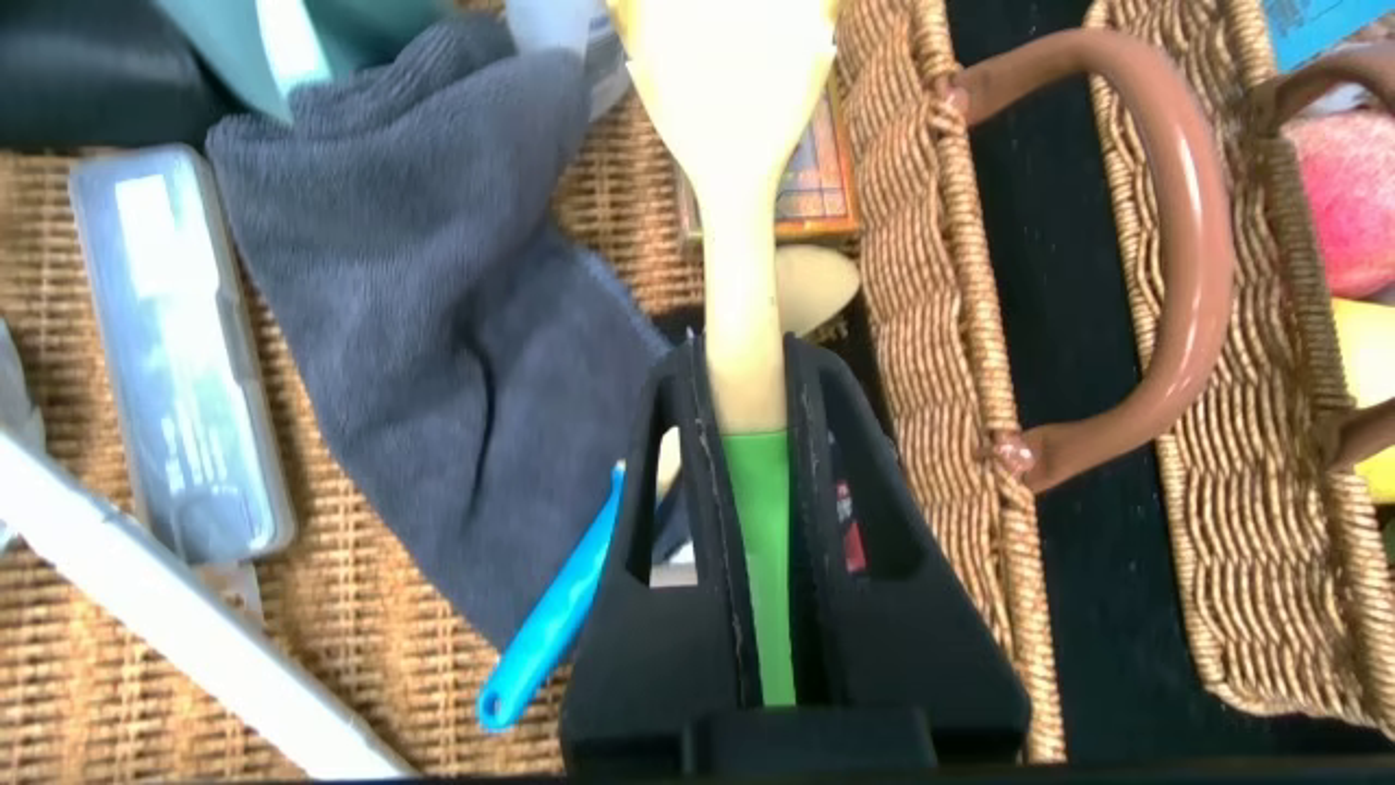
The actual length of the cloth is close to 12.8 cm.
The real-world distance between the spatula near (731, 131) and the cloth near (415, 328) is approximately 10.0 cm.
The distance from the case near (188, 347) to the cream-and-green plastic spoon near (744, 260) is 18.0 cm.
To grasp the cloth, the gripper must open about 9.1 cm.
